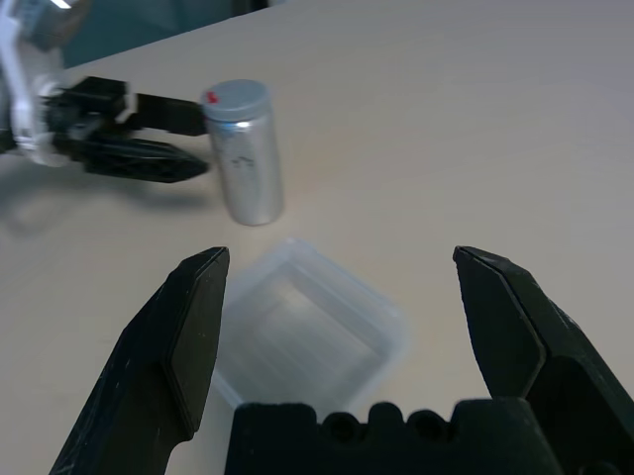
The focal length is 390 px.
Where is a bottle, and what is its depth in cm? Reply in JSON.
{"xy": [236, 106], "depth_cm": 28.7}
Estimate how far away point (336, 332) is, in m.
0.27
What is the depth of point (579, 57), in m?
0.57
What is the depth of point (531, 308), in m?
0.09
